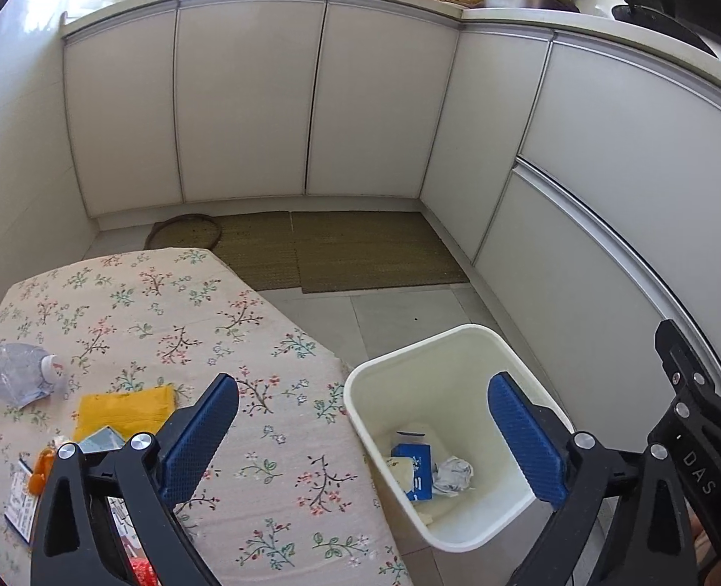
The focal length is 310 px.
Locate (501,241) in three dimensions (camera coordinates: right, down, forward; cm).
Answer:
(33.8, -12.4, 68.2)

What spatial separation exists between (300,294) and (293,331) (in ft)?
1.364

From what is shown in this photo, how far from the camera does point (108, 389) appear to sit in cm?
24.1

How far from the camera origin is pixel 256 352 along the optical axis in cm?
32.3

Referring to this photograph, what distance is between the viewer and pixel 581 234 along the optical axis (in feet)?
1.478

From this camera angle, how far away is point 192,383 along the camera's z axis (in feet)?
0.901

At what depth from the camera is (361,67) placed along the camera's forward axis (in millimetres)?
704

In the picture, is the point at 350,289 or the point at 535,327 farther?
the point at 350,289

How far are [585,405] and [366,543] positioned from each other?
49.4 cm

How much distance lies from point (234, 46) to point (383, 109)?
0.480m

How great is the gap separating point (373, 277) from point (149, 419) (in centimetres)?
68.2

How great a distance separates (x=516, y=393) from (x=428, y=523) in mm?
453

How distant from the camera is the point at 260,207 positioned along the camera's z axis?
3.198ft

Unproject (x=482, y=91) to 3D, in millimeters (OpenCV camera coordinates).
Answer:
(320, -532, 641)

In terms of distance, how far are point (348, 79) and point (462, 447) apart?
931mm

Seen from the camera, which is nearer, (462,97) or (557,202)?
(557,202)

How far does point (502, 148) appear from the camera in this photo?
24.67 inches

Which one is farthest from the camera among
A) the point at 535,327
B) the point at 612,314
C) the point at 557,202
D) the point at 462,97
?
the point at 462,97

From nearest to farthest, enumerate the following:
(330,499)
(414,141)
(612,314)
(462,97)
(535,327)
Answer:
(330,499)
(612,314)
(535,327)
(462,97)
(414,141)

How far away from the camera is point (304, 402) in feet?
0.934

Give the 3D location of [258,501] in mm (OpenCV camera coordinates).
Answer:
(-86, 175, 206)

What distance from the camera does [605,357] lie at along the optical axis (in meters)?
0.407

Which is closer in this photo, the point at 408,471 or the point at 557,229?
the point at 408,471
